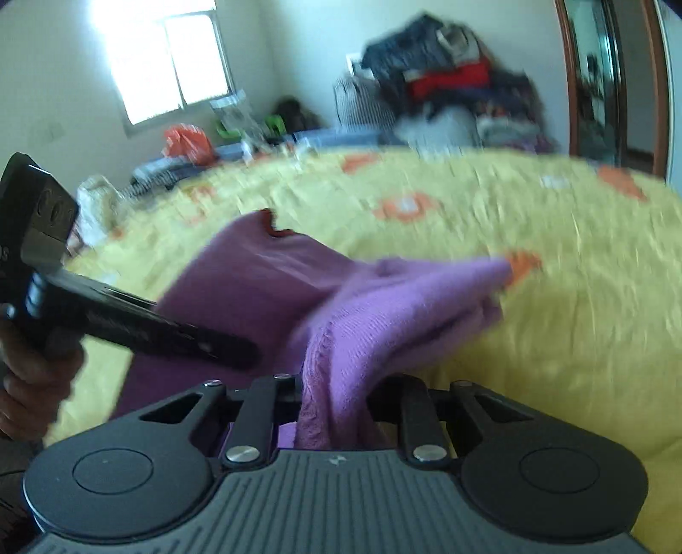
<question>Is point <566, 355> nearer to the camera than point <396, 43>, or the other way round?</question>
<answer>Point <566, 355>.</answer>
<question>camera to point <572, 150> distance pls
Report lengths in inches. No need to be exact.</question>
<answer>Approx. 66 in.</answer>
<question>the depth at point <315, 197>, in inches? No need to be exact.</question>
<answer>Approx. 23 in.</answer>
